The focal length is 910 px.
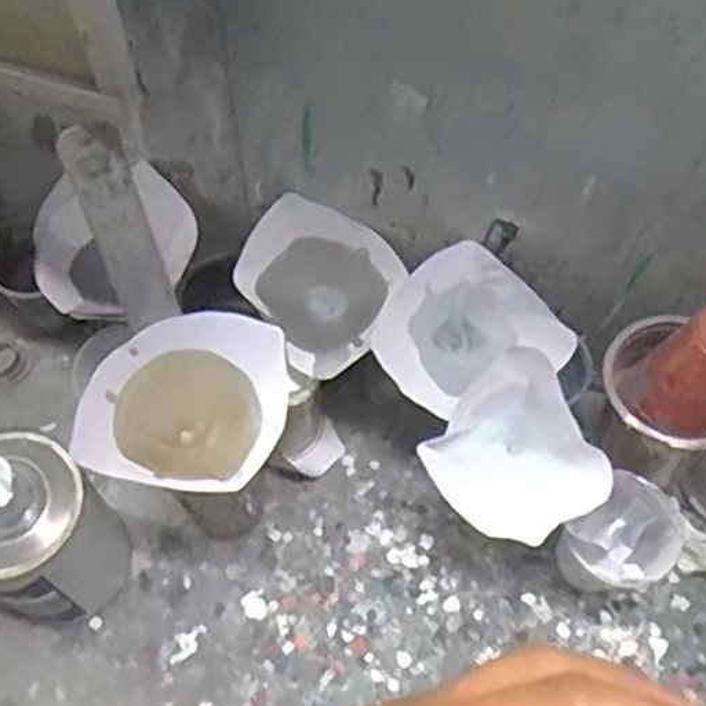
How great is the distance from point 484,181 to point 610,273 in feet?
0.374

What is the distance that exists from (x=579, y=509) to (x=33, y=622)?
1.316 ft

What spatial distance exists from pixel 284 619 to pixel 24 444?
232 mm

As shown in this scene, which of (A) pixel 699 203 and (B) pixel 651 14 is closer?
(B) pixel 651 14

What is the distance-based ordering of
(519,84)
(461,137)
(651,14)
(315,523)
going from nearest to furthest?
(651,14) → (519,84) → (461,137) → (315,523)

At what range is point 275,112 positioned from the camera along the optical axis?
0.577 m

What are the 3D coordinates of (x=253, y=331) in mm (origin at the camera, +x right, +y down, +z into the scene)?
(-62, -13, 563)

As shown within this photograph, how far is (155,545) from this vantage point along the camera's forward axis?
69.0 centimetres

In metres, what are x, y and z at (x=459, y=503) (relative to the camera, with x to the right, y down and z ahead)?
(0.068, 0.096, 0.582)

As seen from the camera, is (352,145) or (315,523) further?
(315,523)

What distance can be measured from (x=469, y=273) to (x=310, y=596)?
26.8 cm

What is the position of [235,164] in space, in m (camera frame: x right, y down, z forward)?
(-0.082, -0.131, 0.631)

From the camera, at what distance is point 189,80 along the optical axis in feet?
1.881

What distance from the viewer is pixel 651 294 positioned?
62.1 centimetres

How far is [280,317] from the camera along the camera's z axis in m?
0.702

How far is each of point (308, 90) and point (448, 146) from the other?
92mm

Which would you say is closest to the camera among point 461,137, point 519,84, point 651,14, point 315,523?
point 651,14

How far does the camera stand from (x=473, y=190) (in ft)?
1.910

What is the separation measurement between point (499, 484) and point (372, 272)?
0.646 ft

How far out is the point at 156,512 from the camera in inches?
28.90

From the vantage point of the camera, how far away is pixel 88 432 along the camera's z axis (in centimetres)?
53.2

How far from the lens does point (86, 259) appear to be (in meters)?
0.686

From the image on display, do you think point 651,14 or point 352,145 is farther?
point 352,145
